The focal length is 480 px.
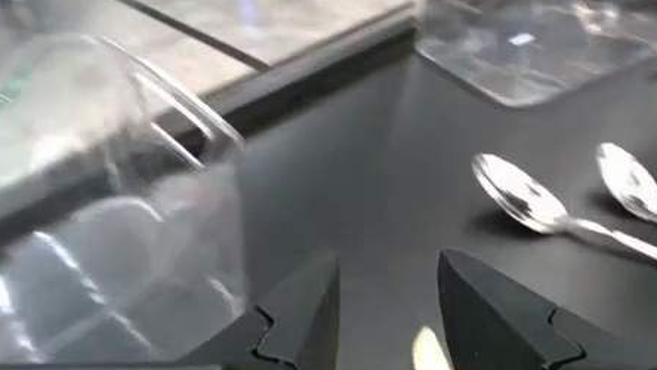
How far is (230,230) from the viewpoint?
0.30 meters

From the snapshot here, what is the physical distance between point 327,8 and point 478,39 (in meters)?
2.45

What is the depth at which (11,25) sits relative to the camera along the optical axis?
2541 millimetres

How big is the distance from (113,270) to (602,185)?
0.32 metres

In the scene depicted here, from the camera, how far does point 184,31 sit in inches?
97.31

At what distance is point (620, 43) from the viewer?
1.432 feet

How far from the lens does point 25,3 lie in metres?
2.66

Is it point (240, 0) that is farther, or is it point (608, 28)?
point (240, 0)

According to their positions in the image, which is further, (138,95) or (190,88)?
(190,88)

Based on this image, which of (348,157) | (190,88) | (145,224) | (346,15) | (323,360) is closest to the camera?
(323,360)

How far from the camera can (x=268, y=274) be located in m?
0.27

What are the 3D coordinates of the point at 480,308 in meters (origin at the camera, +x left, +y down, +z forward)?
(-0.025, 0.021, 0.079)

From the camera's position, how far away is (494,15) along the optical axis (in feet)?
1.22

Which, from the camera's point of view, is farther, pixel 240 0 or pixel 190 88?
pixel 240 0

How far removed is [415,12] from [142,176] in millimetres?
293

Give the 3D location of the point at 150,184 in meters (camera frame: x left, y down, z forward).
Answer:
(0.114, 0.000, 0.310)

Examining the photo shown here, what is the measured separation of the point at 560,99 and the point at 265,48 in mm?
2045

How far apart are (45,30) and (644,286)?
2895 millimetres

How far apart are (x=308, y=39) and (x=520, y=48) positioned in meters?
2.11

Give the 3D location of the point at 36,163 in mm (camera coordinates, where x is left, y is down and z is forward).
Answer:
(175, -13, 291)

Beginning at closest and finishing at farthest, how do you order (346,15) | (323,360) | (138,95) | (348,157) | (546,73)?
(323,360)
(138,95)
(348,157)
(546,73)
(346,15)

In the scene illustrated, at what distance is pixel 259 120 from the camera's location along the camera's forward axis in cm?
39.2

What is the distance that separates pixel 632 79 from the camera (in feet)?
1.43
